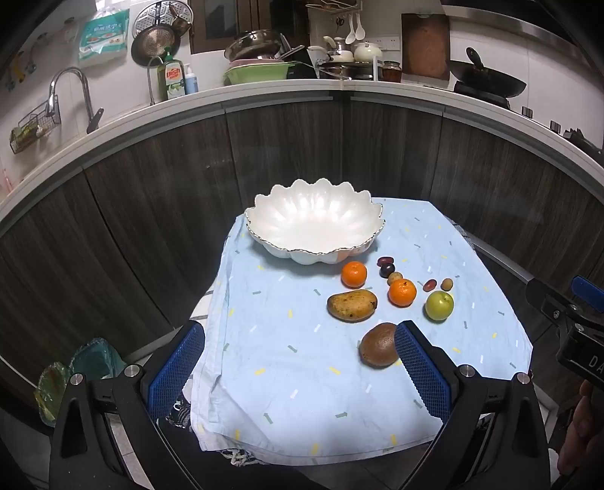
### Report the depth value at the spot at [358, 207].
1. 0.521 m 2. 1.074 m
1

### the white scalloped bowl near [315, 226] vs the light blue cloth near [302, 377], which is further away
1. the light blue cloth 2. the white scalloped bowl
2

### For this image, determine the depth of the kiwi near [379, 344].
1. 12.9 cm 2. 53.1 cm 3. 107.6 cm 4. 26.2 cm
4

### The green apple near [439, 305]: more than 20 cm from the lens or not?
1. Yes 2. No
1

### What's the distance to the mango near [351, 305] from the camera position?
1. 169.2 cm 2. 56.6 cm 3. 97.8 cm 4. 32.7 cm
4

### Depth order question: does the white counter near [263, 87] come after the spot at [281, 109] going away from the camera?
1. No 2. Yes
1

